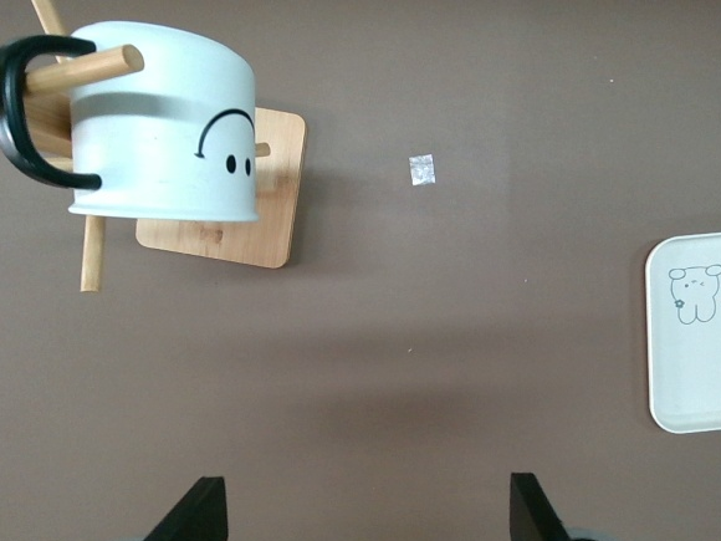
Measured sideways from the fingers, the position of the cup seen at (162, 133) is 3.9 inches to the left.
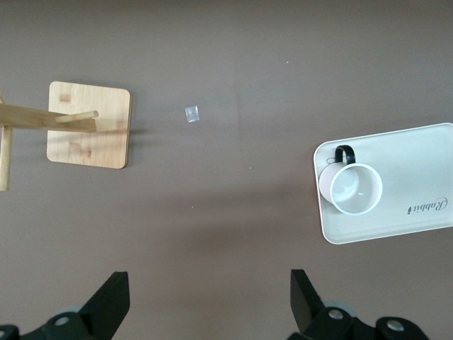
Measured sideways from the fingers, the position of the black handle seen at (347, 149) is 8.9 inches to the right.
